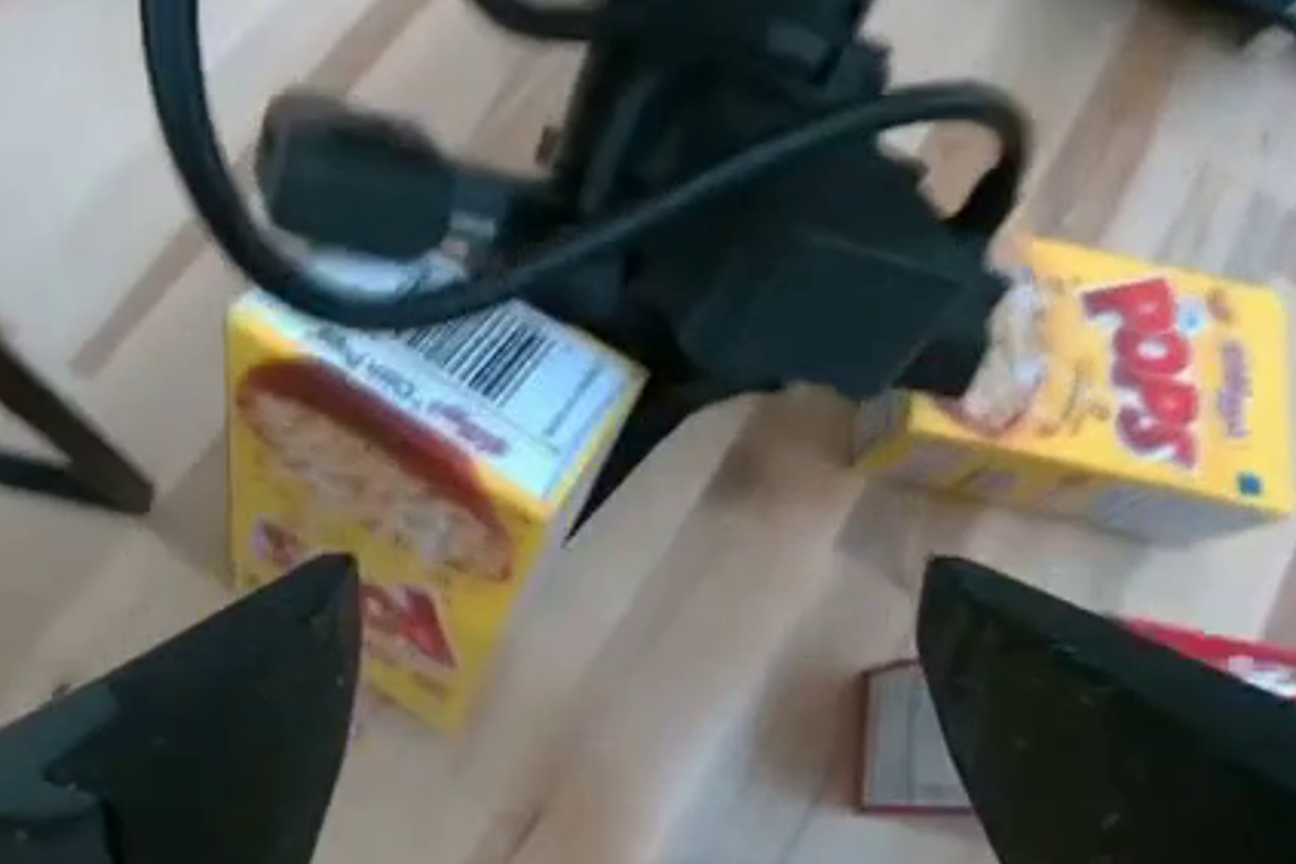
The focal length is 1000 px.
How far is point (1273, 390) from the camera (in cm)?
29.7
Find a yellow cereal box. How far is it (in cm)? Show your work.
Position in the image: (1116, 427)
Opposite edges: (1065, 513), (1124, 260)
Apparent size = sqrt((1124 - 1065)**2 + (513 - 260)**2) = 260 px
Real size ~ 8.1 cm
Distance = focal length * real size / apparent size = 1000 * 8.1 / 260 = 31.2 cm
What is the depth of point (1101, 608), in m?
0.312
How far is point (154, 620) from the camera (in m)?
0.285
